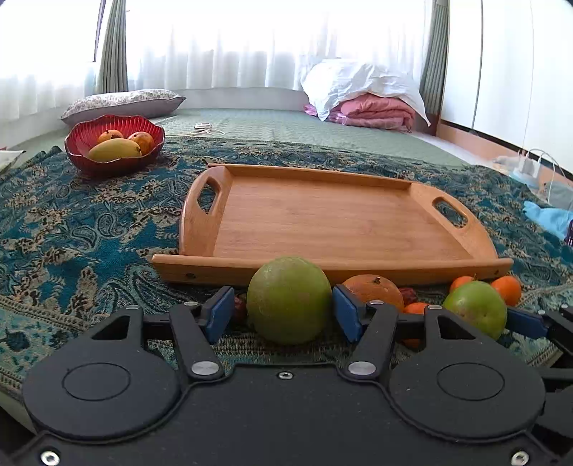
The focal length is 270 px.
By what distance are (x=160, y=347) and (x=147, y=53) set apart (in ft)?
6.262

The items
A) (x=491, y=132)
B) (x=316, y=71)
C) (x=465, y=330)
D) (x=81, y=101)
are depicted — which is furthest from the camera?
(x=316, y=71)

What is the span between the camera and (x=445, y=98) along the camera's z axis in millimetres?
1461

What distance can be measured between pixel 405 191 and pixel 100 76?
1.771 meters

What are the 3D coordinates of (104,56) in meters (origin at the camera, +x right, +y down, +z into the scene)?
(-1.125, -1.063, 1.117)

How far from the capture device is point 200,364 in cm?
6.1

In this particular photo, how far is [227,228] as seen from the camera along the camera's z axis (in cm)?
28.0

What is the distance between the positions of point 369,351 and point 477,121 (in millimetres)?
1695

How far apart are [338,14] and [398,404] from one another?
6.534 ft

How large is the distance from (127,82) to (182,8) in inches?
24.28

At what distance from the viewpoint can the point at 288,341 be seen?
0.146 metres

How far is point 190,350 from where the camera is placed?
6.7 cm

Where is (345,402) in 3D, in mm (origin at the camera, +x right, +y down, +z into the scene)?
(13, 39, 49)

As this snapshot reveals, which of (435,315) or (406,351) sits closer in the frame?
(435,315)

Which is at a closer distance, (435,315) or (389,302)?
(435,315)

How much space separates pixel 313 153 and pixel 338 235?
1.277ft

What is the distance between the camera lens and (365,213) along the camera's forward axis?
34.6cm

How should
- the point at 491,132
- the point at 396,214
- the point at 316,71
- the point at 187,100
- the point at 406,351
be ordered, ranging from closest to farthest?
the point at 406,351 < the point at 396,214 < the point at 491,132 < the point at 316,71 < the point at 187,100

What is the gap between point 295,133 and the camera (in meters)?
0.903

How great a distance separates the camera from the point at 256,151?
58.6 cm

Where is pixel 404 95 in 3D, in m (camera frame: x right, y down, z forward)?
(0.699, -0.769, 1.326)

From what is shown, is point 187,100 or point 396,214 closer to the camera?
point 396,214

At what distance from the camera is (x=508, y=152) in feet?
3.239
